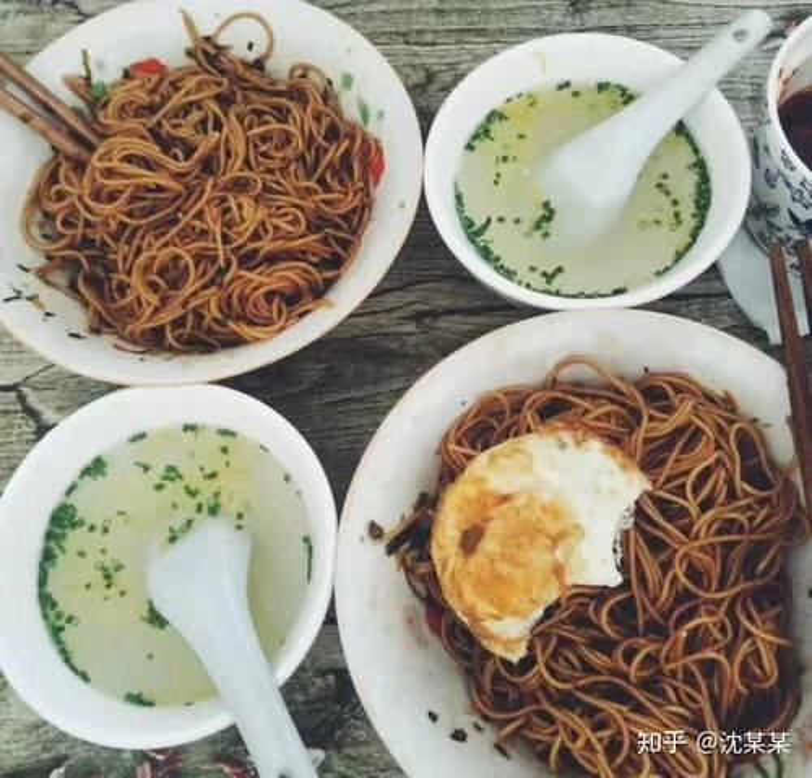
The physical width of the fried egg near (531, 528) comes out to 0.079 m.
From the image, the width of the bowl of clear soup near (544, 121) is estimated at 0.123 m.
